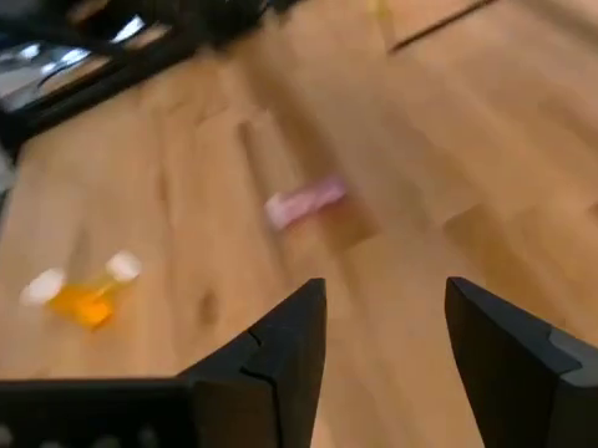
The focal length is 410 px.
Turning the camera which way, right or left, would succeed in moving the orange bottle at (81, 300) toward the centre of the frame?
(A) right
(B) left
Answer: B
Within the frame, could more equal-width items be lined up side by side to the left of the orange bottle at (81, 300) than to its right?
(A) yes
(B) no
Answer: B
